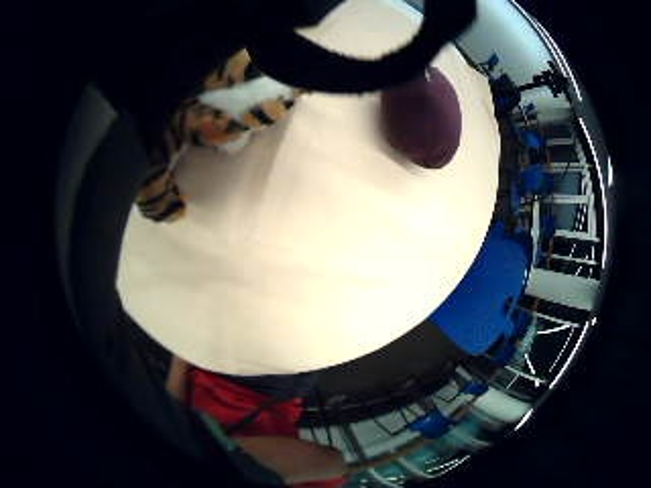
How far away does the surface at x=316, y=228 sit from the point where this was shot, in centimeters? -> 14.8 centimeters
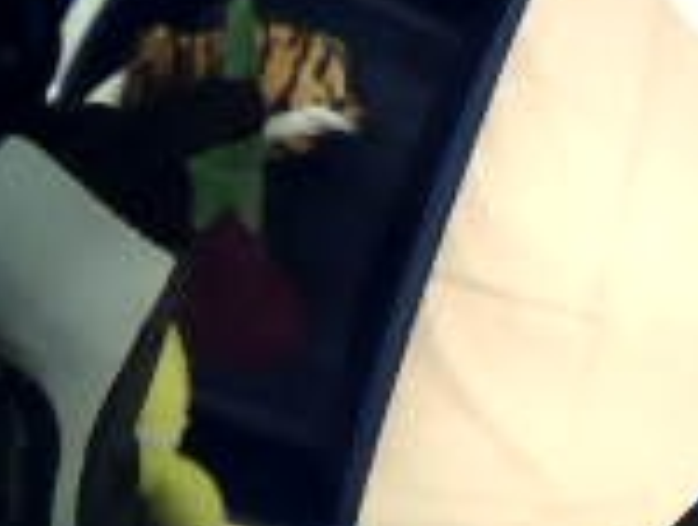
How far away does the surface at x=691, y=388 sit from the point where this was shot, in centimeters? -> 26.8 centimeters
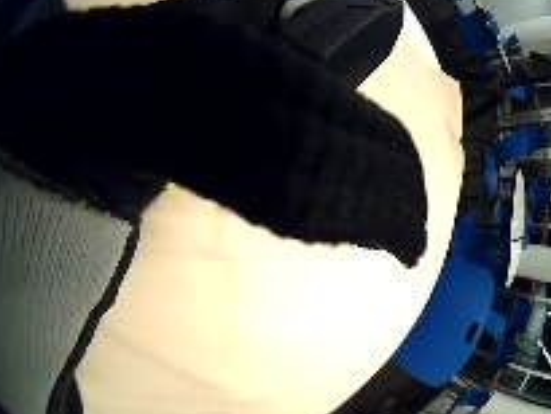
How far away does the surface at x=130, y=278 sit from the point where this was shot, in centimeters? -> 15.0 centimeters
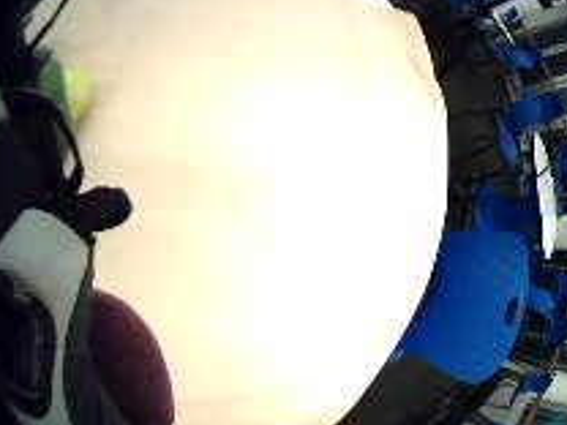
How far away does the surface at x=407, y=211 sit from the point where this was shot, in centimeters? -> 26.4 centimeters
